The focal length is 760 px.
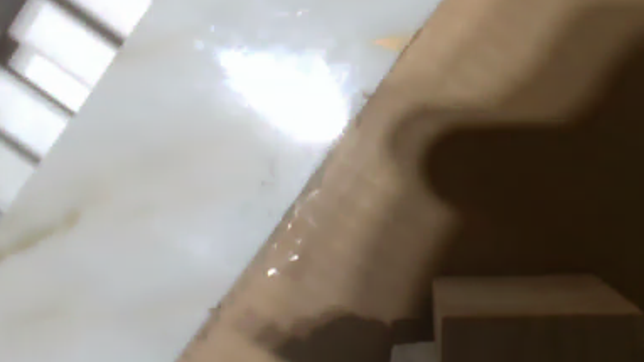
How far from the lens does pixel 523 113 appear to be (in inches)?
9.37

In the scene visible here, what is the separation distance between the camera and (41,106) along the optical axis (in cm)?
25.3

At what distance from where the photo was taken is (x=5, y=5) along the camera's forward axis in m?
0.24

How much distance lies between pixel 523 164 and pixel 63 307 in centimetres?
15.5

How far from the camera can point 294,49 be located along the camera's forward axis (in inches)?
9.64

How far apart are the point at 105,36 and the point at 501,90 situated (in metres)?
0.13

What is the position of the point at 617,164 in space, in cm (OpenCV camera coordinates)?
(9.5, -0.5, 23.7)

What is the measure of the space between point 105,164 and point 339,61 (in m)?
0.08

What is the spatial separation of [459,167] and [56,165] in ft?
0.42

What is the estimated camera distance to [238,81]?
0.25 meters

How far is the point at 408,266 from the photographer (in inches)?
9.59

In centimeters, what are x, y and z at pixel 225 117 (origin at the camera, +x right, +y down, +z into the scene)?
(-3.1, -2.0, 24.8)

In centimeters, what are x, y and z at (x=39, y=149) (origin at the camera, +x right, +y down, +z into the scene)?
(-9.0, -1.0, 25.4)

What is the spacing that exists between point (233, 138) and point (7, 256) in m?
0.08

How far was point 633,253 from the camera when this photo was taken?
0.783ft

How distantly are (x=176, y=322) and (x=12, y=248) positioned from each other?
0.187 feet

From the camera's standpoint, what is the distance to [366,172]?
24.2 centimetres

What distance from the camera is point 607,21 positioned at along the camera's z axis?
0.23 meters
